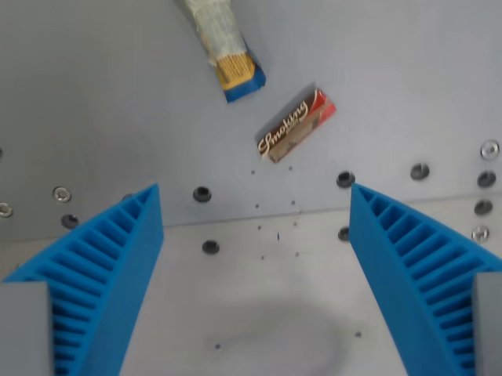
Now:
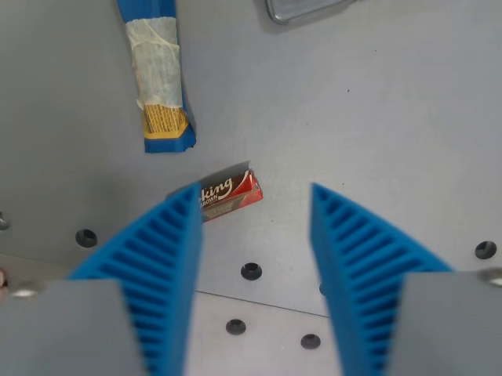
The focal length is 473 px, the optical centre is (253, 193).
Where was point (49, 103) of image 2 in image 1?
[140, 88]
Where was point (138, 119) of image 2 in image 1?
[213, 75]
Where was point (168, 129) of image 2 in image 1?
[241, 74]
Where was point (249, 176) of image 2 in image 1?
[319, 94]
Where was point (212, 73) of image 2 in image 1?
[262, 14]
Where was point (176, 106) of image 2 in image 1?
[243, 51]
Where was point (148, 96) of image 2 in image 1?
[218, 51]
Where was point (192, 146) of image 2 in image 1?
[264, 84]
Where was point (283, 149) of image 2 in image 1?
[341, 59]
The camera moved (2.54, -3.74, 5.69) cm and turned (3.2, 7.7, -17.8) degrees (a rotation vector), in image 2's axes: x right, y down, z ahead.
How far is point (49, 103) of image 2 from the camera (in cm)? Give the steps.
Match in image 1: (140, 88)
Lens distortion: small
Corrected for the turn = (140, 88) rotated by (-3.2, -7.7, 17.8) degrees = (108, 72)
Disparity in x = 108 - 49 = 59 px
Pixels from centre = 108 - 253 = -145 px
Depth = (focal length × move right - pixels from centre × move ahead) / disparity = (473 × 2.54 - (-145) × 5.69) / 59 = (1201.42 - (-825.05)) / 59 = 2026.47 / 59 = 34.3 cm
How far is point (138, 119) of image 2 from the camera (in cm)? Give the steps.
Match in image 1: (213, 75)
Lens distortion: small
Corrected for the turn = (213, 75) rotated by (-3.2, -7.7, 17.8) degrees = (184, 84)
Disparity in x = 184 - 138 = 46 px
Pixels from centre = 184 - 253 = -69 px
Depth = (focal length × move right - pixels from centre × move ahead) / disparity = (473 × 2.54 - (-69) × 5.69) / 46 = (1201.42 - (-392.61)) / 46 = 1594.03 / 46 = 34.7 cm
